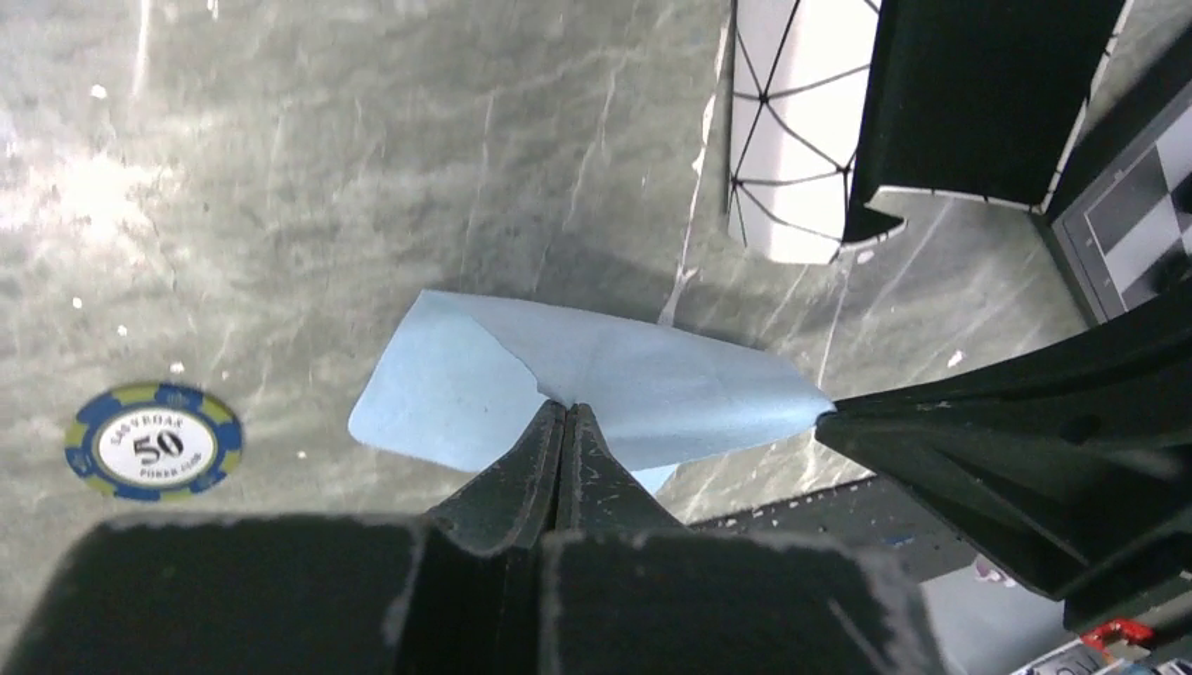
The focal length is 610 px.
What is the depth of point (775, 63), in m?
0.155
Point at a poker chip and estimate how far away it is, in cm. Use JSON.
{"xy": [155, 435], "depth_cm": 16.3}
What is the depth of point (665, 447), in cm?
17.7
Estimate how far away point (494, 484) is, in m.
0.092
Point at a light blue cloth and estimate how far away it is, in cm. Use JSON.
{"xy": [693, 397], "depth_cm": 17.7}
